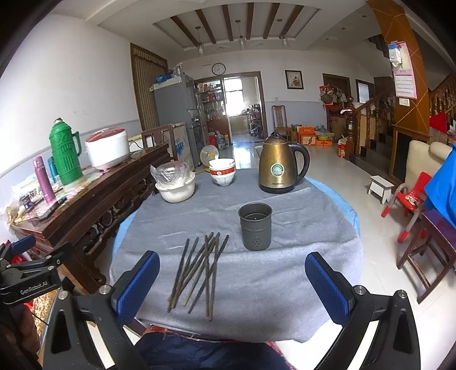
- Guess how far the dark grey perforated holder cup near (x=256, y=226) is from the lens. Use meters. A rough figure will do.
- 0.39 meters.
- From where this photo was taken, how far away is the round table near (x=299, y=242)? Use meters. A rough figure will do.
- It's 0.43 meters away.
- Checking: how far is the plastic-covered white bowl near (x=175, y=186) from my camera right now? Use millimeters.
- Maybe 675 millimeters.
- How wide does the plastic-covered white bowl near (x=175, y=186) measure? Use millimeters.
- Roughly 178 millimeters.
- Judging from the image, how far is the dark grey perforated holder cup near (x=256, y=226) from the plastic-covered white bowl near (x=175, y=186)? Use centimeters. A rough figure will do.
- Estimated: 41 centimeters.
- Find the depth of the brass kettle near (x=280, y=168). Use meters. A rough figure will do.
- Approximately 0.63 meters.
